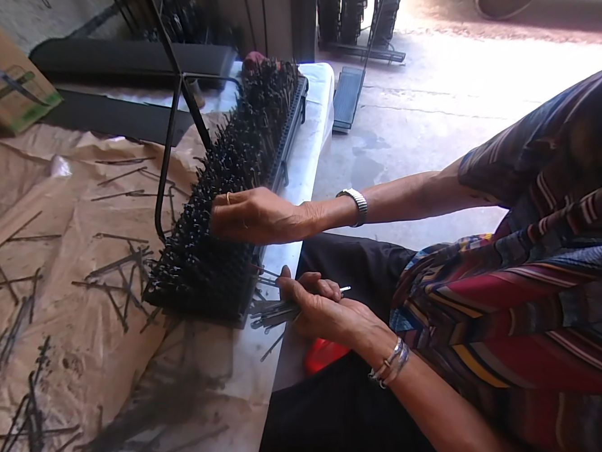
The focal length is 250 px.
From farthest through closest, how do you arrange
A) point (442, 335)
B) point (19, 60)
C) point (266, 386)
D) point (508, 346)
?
point (19, 60) → point (266, 386) → point (442, 335) → point (508, 346)

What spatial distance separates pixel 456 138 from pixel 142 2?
1.813 metres

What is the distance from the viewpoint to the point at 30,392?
1.250 ft

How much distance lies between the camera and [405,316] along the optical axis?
0.399 metres

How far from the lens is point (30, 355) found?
40.5 centimetres

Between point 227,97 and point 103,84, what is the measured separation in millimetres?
419

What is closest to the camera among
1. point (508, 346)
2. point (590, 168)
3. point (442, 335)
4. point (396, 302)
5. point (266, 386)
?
point (590, 168)

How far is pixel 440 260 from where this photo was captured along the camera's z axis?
0.405 meters

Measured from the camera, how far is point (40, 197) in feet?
1.846

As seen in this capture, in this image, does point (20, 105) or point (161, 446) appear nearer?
point (161, 446)

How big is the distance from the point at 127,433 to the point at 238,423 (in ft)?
0.508

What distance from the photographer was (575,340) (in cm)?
18.6

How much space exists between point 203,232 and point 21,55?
0.751 metres

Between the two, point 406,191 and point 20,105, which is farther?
point 20,105

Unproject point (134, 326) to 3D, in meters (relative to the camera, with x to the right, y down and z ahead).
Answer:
(-0.278, 0.169, 0.426)

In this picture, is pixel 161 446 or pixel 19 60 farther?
pixel 19 60

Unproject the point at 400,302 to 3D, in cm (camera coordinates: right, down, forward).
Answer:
(16.4, 12.5, 42.0)

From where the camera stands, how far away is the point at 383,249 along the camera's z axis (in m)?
0.527

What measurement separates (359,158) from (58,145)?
1.338 m

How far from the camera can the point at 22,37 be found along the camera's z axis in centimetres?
90.7

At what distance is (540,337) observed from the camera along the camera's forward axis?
0.214 metres

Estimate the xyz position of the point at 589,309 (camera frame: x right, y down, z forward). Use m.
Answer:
(0.204, 0.059, 0.180)

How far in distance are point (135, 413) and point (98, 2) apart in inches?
63.82
